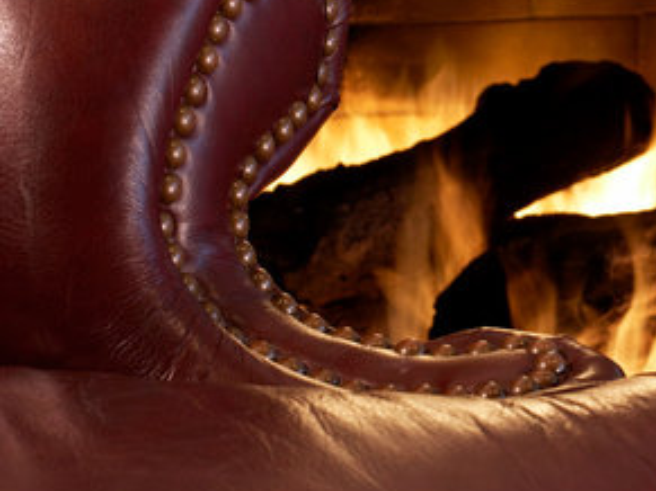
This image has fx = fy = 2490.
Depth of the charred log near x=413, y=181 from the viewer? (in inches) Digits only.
74.5
